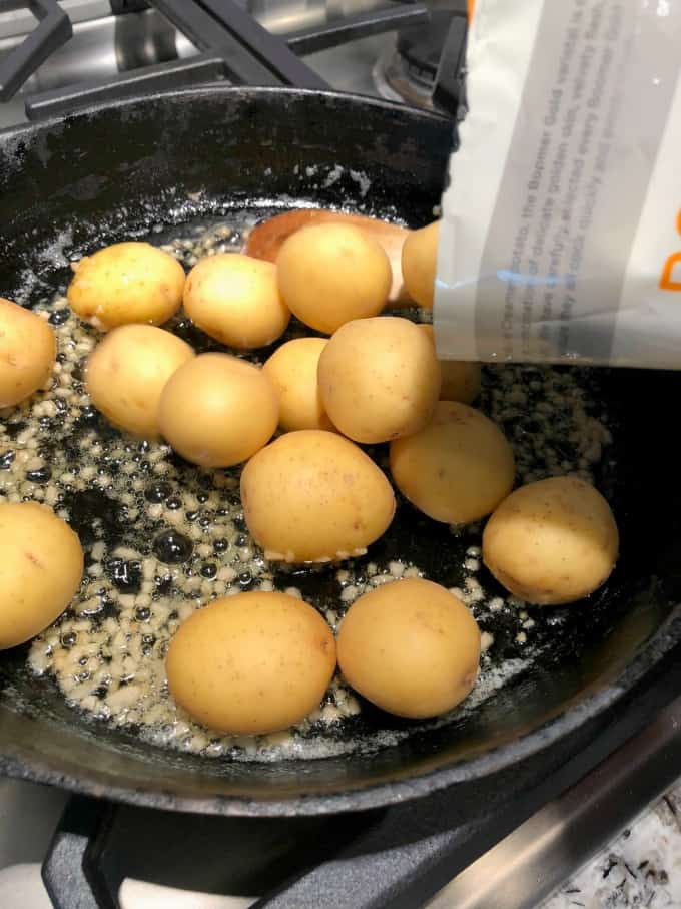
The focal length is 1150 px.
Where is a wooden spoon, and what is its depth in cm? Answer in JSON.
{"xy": [307, 216], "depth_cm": 42.7}
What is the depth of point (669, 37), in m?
0.272
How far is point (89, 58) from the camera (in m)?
0.469
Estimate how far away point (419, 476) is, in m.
0.346
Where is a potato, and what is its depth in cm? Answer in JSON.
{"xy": [251, 662], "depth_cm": 31.0}
